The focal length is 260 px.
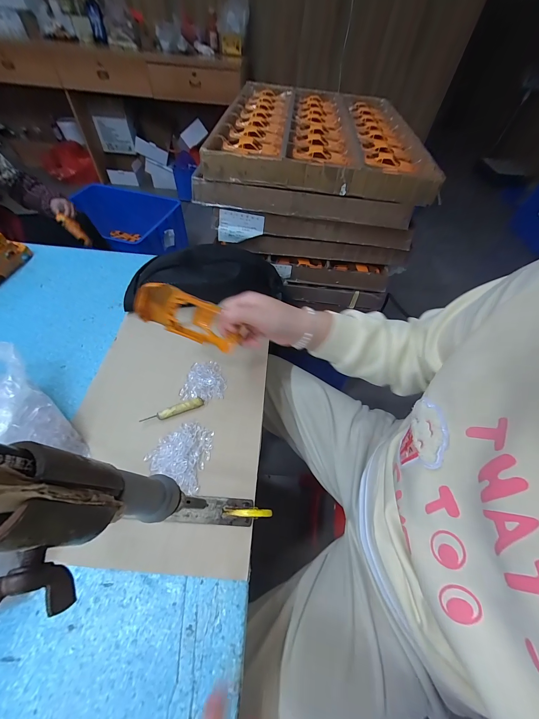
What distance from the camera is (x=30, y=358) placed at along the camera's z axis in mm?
435

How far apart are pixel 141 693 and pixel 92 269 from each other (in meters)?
0.659

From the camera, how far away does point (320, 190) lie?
0.516 m

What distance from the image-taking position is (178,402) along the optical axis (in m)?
0.403

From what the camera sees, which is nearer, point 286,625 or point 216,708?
point 216,708

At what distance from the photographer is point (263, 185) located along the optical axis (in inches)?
20.53

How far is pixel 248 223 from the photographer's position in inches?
23.19

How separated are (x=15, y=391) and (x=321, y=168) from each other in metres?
0.592

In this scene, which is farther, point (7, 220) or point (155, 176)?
point (155, 176)

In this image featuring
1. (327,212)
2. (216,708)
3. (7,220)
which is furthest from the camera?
(7,220)

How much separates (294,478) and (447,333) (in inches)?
34.00

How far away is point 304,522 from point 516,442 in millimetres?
794

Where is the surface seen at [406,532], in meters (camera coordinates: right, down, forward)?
(0.152, 0.191, 0.289)

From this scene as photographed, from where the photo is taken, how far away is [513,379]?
0.220 metres

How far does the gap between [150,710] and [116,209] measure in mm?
2128

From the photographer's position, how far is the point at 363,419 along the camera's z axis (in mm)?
511

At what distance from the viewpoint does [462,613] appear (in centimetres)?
21.7

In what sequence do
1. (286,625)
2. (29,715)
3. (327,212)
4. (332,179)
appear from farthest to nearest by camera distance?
(327,212), (332,179), (286,625), (29,715)

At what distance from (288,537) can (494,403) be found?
754 mm

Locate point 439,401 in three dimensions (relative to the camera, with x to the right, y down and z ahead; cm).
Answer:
(17.4, 4.3, 26.8)

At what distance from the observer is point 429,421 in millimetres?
273

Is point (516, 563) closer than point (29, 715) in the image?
Yes

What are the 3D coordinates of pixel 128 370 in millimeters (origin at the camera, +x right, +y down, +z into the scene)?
(-217, 16, 402)
